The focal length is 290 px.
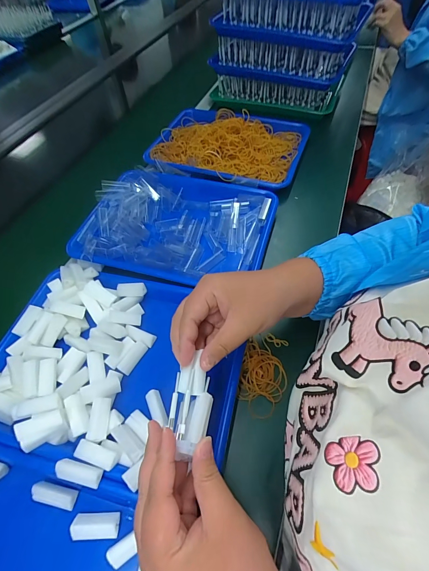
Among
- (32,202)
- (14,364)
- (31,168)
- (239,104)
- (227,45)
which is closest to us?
(14,364)

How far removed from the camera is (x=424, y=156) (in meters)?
1.048

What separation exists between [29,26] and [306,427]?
5.076 feet

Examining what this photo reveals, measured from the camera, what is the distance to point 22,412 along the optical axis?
32.7 centimetres

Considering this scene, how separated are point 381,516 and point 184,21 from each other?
1.952 meters

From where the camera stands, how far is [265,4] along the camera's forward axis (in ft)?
1.885

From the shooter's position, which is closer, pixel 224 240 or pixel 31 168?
pixel 224 240

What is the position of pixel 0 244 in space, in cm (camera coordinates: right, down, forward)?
(-139.1, -26.7, 186.2)

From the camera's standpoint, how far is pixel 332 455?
0.191m

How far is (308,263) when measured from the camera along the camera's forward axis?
333 mm

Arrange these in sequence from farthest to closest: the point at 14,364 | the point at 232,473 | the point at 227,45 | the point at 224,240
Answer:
the point at 227,45 > the point at 224,240 > the point at 14,364 > the point at 232,473

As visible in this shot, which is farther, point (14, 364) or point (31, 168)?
point (31, 168)

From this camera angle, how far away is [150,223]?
0.538 meters

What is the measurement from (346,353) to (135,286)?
1.023ft

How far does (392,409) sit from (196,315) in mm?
173

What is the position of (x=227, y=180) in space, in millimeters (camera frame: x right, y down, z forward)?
(25, -210, 576)

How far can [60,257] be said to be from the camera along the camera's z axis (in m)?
2.194

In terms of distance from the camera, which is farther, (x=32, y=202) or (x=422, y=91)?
(x=32, y=202)

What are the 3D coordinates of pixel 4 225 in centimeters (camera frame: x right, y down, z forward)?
(-133.3, -38.3, 181.9)

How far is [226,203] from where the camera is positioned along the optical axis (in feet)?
1.826

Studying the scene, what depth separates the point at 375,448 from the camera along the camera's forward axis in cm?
17.9

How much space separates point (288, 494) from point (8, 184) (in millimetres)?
2051

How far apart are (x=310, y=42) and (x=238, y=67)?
177mm
